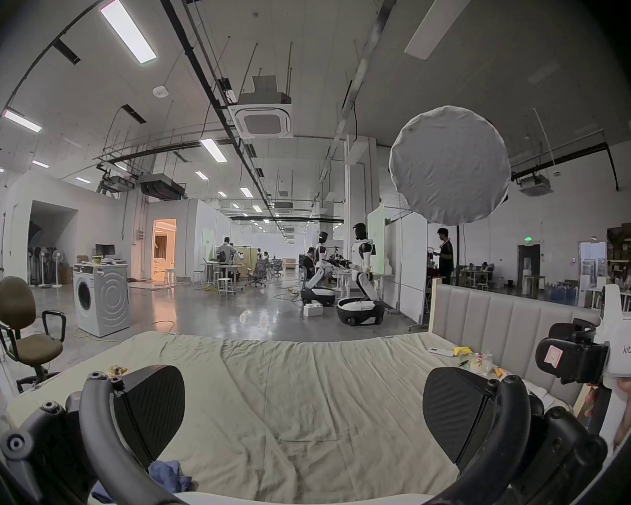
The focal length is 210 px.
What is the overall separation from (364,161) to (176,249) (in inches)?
276.95

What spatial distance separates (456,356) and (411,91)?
559.4cm

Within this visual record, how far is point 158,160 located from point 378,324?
8.587 meters

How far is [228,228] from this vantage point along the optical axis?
25.816ft

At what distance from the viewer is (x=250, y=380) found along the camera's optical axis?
0.731 m

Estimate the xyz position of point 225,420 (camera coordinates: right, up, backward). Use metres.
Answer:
(-0.267, -0.505, -0.467)

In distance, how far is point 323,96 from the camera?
4.696 m

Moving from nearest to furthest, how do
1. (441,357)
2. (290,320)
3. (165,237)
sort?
(441,357) → (290,320) → (165,237)

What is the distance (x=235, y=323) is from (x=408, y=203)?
2.908 metres

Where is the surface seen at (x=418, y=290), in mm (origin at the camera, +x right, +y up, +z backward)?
(1588, -561, -2992)

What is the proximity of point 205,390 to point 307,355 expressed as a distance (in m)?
0.559

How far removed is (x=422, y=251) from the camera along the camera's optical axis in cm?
293.2

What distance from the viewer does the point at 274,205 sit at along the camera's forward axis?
8.233 metres

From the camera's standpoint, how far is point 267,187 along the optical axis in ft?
28.289

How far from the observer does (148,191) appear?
550.8cm

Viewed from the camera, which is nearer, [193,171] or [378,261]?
[378,261]

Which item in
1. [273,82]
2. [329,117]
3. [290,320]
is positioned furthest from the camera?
[329,117]

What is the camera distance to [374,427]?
482mm

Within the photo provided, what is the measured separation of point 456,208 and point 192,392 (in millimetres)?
1788

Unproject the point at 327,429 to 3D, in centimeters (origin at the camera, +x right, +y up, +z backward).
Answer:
(4.1, -51.7, -48.0)

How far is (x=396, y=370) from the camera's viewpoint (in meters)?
0.839

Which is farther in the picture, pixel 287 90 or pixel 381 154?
pixel 381 154

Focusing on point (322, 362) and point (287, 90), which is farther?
point (287, 90)
